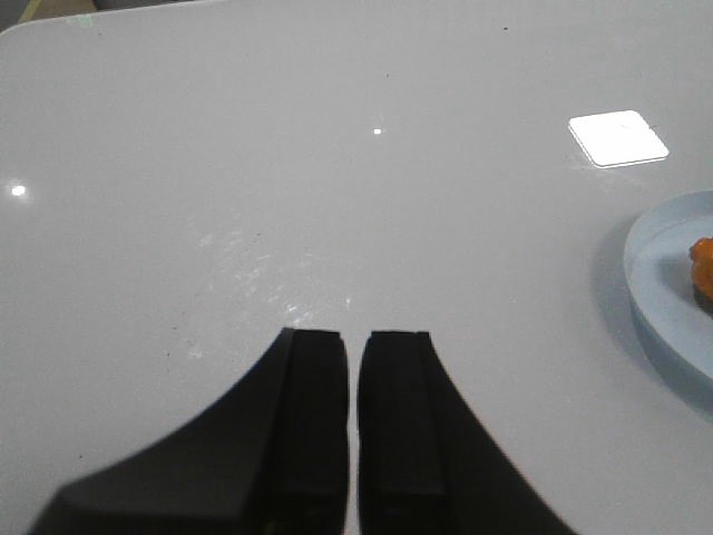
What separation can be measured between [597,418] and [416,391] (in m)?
0.274

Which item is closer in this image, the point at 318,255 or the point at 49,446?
the point at 49,446

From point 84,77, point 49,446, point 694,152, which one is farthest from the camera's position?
point 84,77

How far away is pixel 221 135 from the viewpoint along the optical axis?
0.531m

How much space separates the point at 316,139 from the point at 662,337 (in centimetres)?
32.8

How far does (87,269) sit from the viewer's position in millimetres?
422

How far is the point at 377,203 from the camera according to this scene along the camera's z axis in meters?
0.454

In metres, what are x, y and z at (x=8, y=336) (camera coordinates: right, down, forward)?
(-0.242, 0.065, 0.383)

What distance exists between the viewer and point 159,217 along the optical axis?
45.6 centimetres

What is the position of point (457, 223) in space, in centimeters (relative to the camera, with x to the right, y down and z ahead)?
(7.9, -1.5, 43.4)

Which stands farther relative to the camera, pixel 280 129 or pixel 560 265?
pixel 280 129

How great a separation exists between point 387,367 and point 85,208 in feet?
1.445

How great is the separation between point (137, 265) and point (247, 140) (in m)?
0.166

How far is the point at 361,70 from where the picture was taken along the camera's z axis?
0.597 m

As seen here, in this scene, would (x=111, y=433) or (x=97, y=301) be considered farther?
(x=97, y=301)

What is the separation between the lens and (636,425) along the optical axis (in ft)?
1.042

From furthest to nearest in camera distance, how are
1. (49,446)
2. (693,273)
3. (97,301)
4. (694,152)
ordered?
(694,152) > (97,301) > (693,273) > (49,446)

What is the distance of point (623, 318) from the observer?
36.6cm

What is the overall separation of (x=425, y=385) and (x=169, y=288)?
344 mm

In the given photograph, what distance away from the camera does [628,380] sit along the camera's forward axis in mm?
336

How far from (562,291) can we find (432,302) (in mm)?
90

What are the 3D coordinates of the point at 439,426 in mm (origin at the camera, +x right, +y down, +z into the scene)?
(13, 28, 84)

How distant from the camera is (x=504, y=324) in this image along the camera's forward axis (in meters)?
0.368
